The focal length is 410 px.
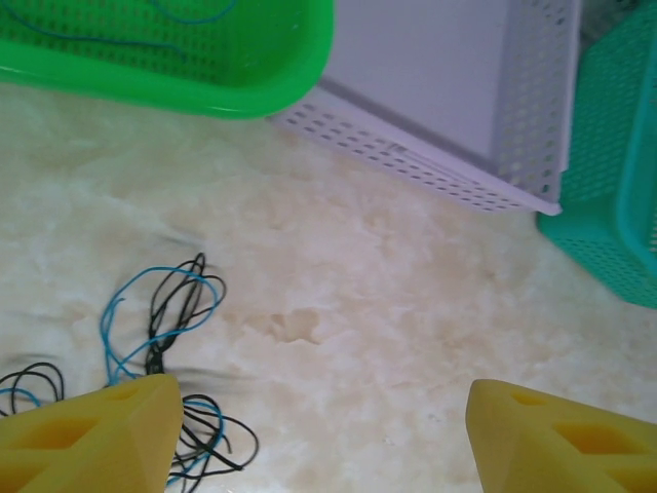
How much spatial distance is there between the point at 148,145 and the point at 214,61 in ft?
0.264

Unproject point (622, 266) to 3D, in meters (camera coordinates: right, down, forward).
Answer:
(0.297, 0.016, 0.395)

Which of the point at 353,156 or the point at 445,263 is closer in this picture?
the point at 353,156

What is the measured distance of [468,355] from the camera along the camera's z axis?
386 mm

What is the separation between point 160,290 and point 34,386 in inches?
3.44

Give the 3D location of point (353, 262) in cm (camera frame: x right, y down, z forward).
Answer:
(2.7, 1.0, 33.8)

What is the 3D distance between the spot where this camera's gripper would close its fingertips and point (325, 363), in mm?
230

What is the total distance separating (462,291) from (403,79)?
209 millimetres

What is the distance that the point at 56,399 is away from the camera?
23.6 centimetres

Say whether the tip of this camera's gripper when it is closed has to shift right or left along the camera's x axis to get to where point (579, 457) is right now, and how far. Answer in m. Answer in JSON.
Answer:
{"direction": "right", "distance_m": 0.038}

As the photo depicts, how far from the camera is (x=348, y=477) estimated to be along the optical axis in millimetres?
317

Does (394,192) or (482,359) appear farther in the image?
(482,359)

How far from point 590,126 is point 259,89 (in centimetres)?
39.0

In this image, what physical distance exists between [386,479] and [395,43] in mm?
387

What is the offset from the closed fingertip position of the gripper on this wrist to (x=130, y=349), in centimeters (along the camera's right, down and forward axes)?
(-12.3, 3.0, 16.3)

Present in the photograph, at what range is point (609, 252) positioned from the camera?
383 mm

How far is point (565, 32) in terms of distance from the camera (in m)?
0.380

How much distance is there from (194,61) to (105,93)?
0.412 feet

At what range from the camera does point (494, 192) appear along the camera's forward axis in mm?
332

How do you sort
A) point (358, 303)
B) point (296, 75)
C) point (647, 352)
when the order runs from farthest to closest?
point (647, 352), point (358, 303), point (296, 75)

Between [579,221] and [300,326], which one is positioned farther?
[579,221]

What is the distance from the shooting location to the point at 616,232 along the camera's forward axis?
0.344 m

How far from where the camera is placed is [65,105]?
25.2 centimetres

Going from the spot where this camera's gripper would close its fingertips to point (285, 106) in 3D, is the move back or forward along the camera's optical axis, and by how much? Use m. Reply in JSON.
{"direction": "forward", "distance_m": 0.126}

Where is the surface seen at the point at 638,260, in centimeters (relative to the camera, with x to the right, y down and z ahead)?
(28.0, 0.9, 35.4)

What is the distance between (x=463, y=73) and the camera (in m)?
0.416

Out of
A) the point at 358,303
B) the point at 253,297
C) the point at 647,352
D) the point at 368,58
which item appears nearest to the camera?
the point at 253,297
